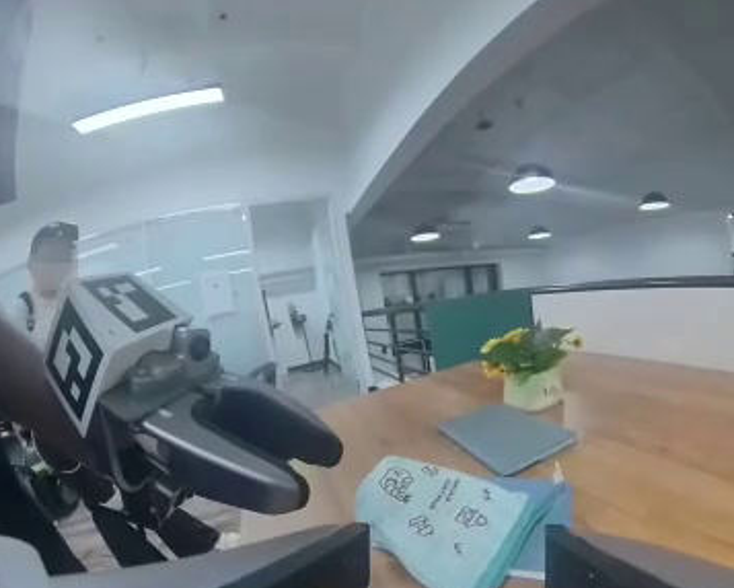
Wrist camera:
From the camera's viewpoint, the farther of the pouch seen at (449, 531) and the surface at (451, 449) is the surface at (451, 449).
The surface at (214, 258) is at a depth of 3.33 metres.
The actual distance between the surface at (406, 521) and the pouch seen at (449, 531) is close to 0.04 metres.
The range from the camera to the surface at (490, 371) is 0.60 metres.
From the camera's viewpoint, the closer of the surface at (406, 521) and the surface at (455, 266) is the surface at (406, 521).
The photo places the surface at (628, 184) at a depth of 3.85 metres.
